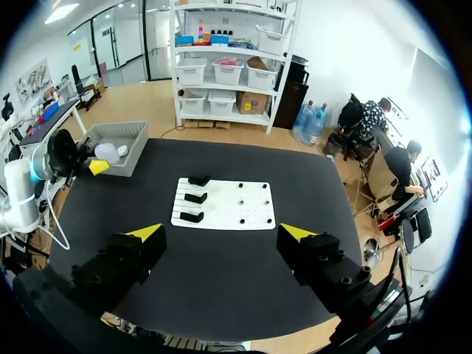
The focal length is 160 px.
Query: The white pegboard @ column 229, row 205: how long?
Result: 29.5 cm
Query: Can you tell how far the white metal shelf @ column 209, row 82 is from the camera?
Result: 142.3 cm
